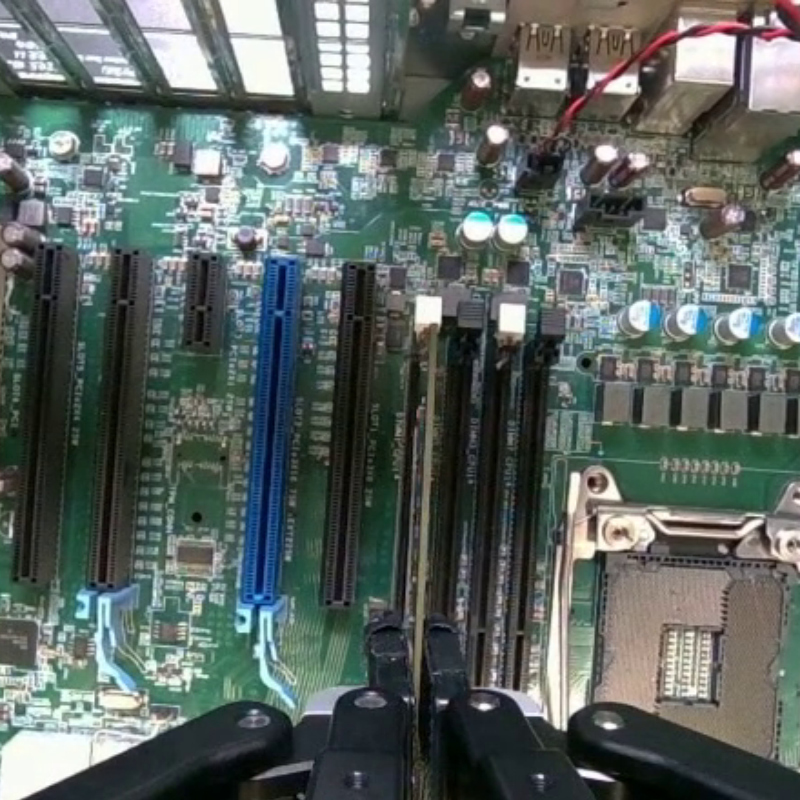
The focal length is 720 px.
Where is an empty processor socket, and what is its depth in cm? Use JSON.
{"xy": [702, 639], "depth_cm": 19.0}
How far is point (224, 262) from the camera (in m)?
0.192
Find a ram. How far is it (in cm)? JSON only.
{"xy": [419, 473], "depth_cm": 19.0}
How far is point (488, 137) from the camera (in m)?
0.183
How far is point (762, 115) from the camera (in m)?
0.168
